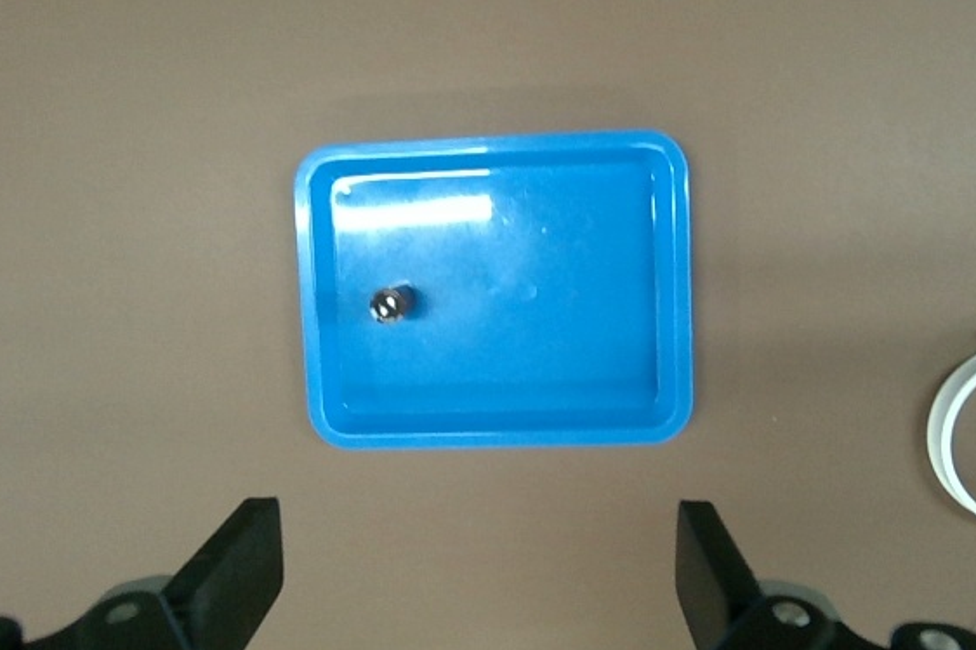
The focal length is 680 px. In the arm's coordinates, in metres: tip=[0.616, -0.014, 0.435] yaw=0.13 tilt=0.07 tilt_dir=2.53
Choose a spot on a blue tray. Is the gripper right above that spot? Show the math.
Blue tray: pixel (534, 254)
Where the gripper would land: (536, 334)
Error right in the picture ≈ -0.001 m
Error up in the picture ≈ 0.070 m
Picture right, in the arm's axes = (cos(yaw), sin(yaw)) = (cos(0.13), sin(0.13)) = (0.992, 0.130)
Picture up, in the arm's axes = (-sin(yaw), cos(yaw)) = (-0.130, 0.992)
Move = error right × picture right + error up × picture up = -0.001 × (0.992, 0.130) + 0.070 × (-0.130, 0.992) = (-0.010, 0.069) m
Goal = tip + move = (0.616, -0.014) + (-0.010, 0.069) = (0.606, 0.055) m
Length of the move = √((-0.010)² + 0.069²) = 0.070 m
Lined up (within 0.02 m)? 0.070 ≥ 0.02, so no
